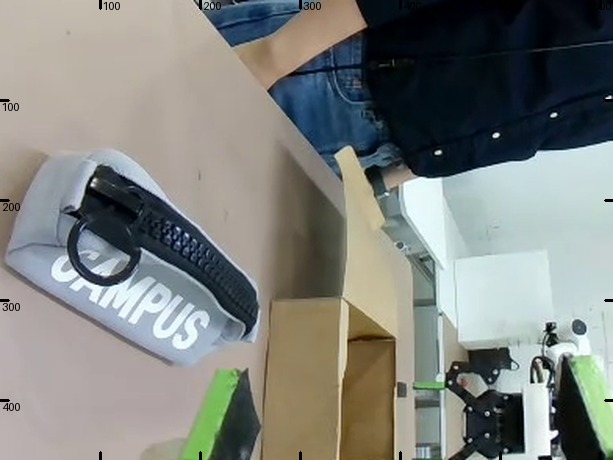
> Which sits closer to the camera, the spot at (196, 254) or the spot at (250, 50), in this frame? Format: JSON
{"result": "spot at (196, 254)"}
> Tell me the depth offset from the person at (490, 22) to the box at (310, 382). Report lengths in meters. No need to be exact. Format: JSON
{"result_m": -0.12}
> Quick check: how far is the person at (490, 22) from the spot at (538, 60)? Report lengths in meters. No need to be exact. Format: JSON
{"result_m": 0.09}
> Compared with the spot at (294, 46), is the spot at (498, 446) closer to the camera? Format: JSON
{"result": true}
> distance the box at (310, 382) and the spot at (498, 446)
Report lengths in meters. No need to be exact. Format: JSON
{"result_m": 0.23}
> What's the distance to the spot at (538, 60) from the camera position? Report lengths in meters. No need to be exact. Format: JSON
{"result_m": 0.71}
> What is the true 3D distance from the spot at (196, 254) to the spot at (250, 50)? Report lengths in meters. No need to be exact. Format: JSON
{"result_m": 0.48}
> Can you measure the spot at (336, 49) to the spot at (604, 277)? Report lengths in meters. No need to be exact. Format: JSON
{"result_m": 3.05}
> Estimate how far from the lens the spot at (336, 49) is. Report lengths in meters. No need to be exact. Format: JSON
{"result_m": 0.80}
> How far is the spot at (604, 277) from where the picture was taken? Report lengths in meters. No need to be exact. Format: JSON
{"result_m": 3.19}
